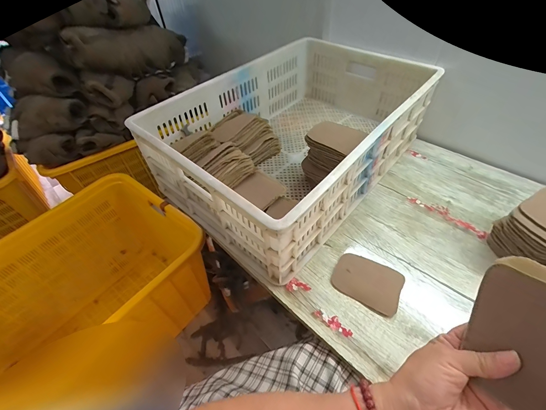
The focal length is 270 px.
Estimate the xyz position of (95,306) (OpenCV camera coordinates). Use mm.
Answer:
(-731, 418, 1108)

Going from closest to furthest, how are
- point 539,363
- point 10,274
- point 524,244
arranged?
1. point 539,363
2. point 524,244
3. point 10,274

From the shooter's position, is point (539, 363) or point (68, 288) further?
point (68, 288)

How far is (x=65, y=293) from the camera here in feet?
3.398

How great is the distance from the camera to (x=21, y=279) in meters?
0.924

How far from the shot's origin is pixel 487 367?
239 millimetres

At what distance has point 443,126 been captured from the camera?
2.397 feet

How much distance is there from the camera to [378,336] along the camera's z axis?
424mm

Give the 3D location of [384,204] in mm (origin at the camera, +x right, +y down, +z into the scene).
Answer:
(256, -1, 616)

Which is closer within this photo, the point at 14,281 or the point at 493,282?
the point at 493,282

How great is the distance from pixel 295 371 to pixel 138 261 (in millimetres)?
1056

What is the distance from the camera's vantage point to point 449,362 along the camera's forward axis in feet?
0.805

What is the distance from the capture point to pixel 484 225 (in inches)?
21.80

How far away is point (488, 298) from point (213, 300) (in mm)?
931

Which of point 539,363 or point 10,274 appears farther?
point 10,274

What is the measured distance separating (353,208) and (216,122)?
417 millimetres

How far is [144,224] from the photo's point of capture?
1209 mm

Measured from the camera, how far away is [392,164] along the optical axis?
70.0 centimetres

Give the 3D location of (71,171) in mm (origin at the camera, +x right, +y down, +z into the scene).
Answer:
(-884, -147, 1180)

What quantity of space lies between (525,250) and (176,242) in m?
1.245

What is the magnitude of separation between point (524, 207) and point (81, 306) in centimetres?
140.3

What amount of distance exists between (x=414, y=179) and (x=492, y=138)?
0.245 m

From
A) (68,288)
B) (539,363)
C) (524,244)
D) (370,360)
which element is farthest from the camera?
(68,288)
